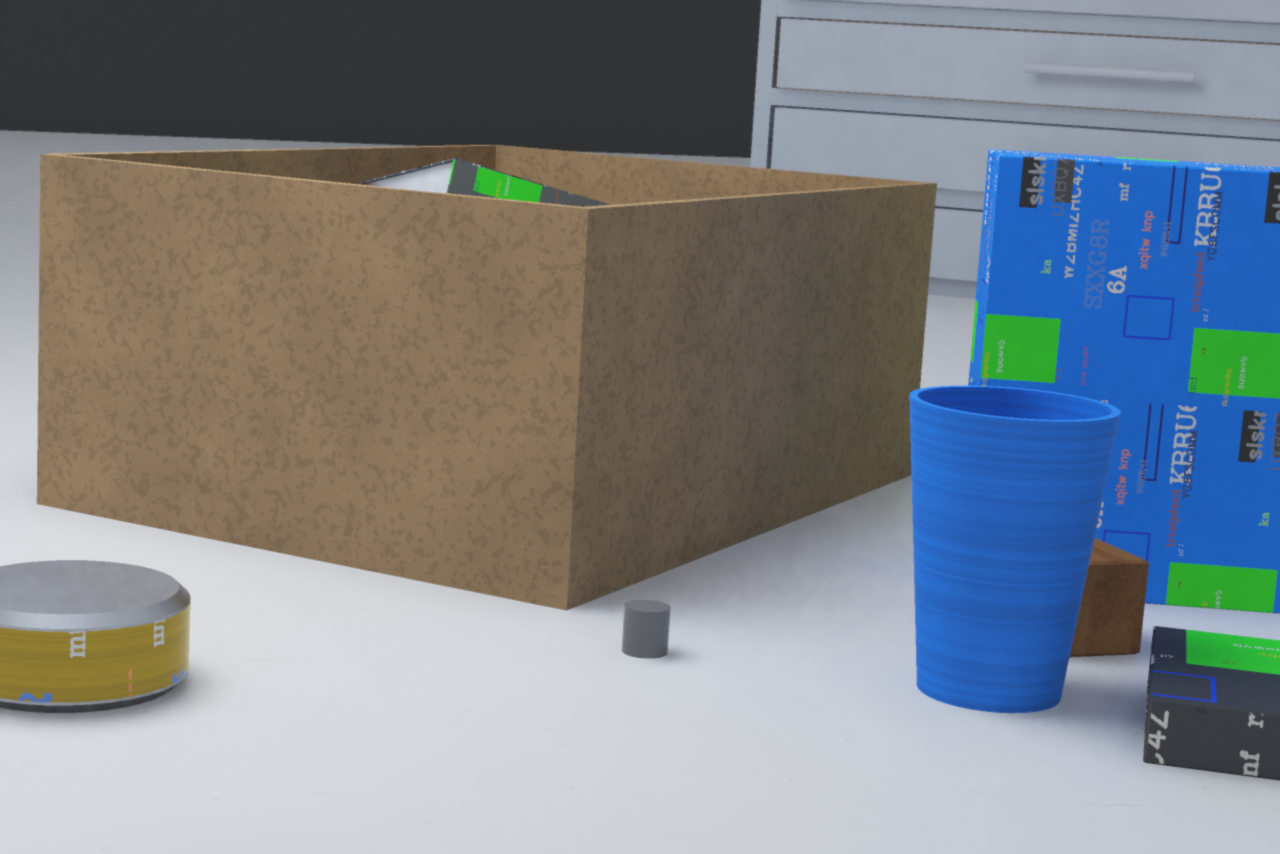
Camera distance of the cap at <646, 629>, in centimetres? Answer in a sentence.
Answer:
In this image, the depth of the cap at <646, 629> is roughly 84.5 centimeters.
How far into the scene is the cup at <1002, 538>, counting from the camera, in centimetres? Answer in a sentence.
Answer:
In camera coordinates, the cup at <1002, 538> has a depth of 78.6 centimeters.
What depth would a depth sensor at the camera report for the spot at pixel <244, 695>, in centimetres? Answer in a sentence.
Answer:
The estimated depth of the spot at pixel <244, 695> from the camera is 77.1 centimeters.
distance camera the can at <90, 635>
Use centimetres. Answer in a sentence.
Answer:
Seen from the camera, the can at <90, 635> lies at a depth of 73.3 centimeters.
Distance of the spot at pixel <882, 349> from the lens, in centimetres? Answer in a sentence.
Answer:
The spot at pixel <882, 349> is at a depth of 119.1 centimeters.
Measure the straight-line distance from the cap at <646, 629> to the cup at <1002, 538>. Use centimetres. Reply in plain English.
Answer:
Straight-line distance, the cap at <646, 629> to the cup at <1002, 538>: 14.8 centimeters.
Which sits closer to the camera, the spot at pixel <891, 2> or the spot at pixel <730, 420>, in this frame? Answer in a sentence.
Answer:
Comparing the spot at pixel <891, 2> and the spot at pixel <730, 420>, the smaller distance from the camera belongs to the spot at pixel <730, 420>.
